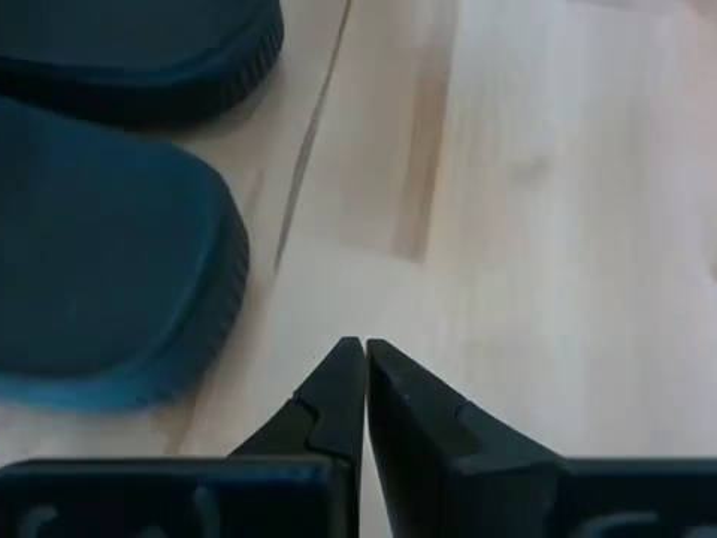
the spot at column 90, row 208 distance from lens = 11.9 cm.
camera-to-spot at column 643, row 372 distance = 14.3 cm.
d(the spot at column 90, row 208, the spot at column 545, row 416) = 13.3 cm.
distance the spot at column 643, row 372 to the spot at column 15, row 76 = 20.8 cm.
depth reading for the spot at column 635, row 353 = 14.5 cm.
the spot at column 345, row 405 or the spot at column 102, row 133 in front = The spot at column 345, row 405.
viewer distance to the spot at column 545, row 416 = 13.5 cm.
